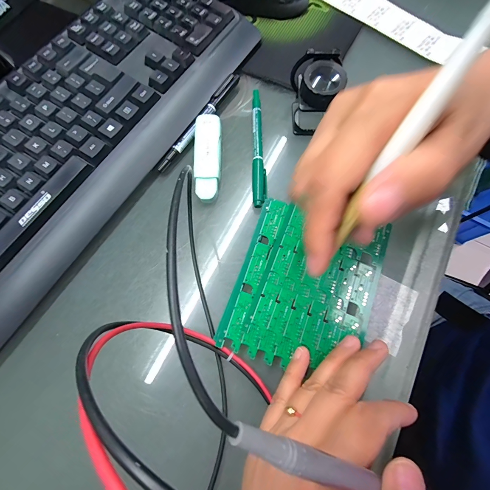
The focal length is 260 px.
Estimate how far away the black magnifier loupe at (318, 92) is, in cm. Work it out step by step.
Edge pixels: (311, 48), (311, 135)
Actual size across the line of sight ≈ 8.5 cm
Size in pixels = 135 − 48 = 87 px
Depth = focal length × actual size / size in pixels = 260 × 8.5 / 87 = 25.4 cm
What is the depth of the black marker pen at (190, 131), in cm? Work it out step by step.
Edge pixels: (237, 75), (159, 173)
Actual size across the line of sight ≈ 13.0 cm
Size in pixels = √((237 − 159)² + (173 − 75)²) = 125 px
Depth = focal length × actual size / size in pixels = 260 × 13.0 / 125 = 27.0 cm
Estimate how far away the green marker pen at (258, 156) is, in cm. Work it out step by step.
Edge pixels: (258, 89), (257, 208)
Actual size across the line of sight ≈ 12.0 cm
Size in pixels = √((258 − 257)² + (208 − 89)²) = 119 px
Depth = focal length × actual size / size in pixels = 260 × 12.0 / 119 = 26.2 cm
